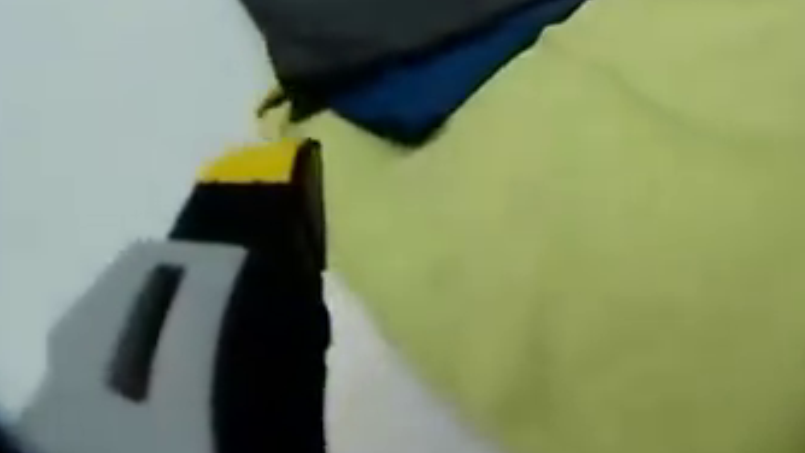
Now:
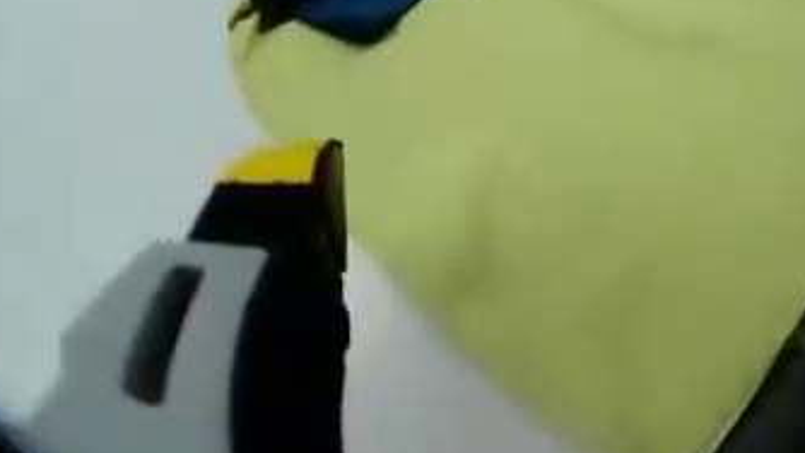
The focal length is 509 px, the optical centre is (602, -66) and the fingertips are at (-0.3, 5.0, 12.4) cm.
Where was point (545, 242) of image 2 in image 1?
[599, 361]
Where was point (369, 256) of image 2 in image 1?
[415, 372]
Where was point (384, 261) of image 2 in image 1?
[431, 376]
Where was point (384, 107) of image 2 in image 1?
[430, 219]
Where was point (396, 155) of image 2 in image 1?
[444, 272]
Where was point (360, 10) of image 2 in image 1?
[402, 107]
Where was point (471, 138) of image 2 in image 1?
[524, 255]
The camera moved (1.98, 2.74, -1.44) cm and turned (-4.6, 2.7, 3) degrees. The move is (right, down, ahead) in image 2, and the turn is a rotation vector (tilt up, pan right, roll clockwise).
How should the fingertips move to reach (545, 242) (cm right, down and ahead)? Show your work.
Same point in image 1: (599, 361)
Lens distortion: too large to triangulate
Depth ≈ 15.0 cm
Right of the camera ≈ -1.9 cm
Down from the camera ≈ 10.5 cm
From the fingertips = (right, down, depth) − fingertips = (-1.9, 10.5, 15.0) − (-0.3, 5.0, 12.4) = (-1.6, 5.5, 2.6) cm
Would closing now pinch that exact spot? no
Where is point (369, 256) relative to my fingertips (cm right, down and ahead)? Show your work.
Same point in image 1: (415, 372)
Lens distortion: too large to triangulate
Depth ≈ 13.1 cm
Right of the camera ≈ -7.7 cm
Down from the camera ≈ 10.7 cm
From the fingertips = (right, down, depth) − fingertips = (-7.7, 10.7, 13.1) − (-0.3, 5.0, 12.4) = (-7.4, 5.7, 0.7) cm
Would closing now pinch that exact spot? no
